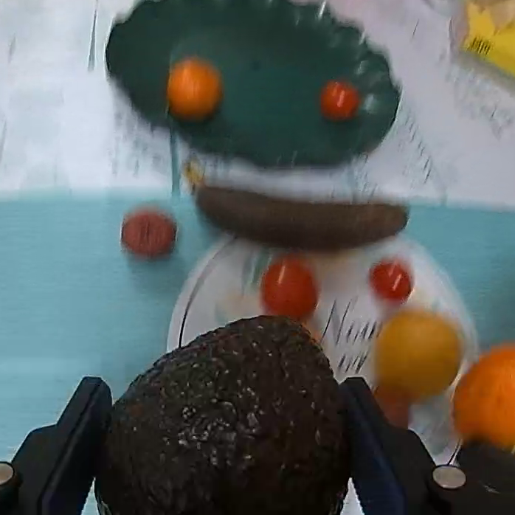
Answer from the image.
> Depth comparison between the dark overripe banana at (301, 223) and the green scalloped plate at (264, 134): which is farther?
the green scalloped plate
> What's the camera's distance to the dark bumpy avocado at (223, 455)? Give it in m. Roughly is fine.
0.08 m
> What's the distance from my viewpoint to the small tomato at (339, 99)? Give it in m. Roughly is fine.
0.32 m
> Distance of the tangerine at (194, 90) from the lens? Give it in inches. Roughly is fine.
11 in
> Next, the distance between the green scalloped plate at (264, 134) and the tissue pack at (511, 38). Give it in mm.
340 mm
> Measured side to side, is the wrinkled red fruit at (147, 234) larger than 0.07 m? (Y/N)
N
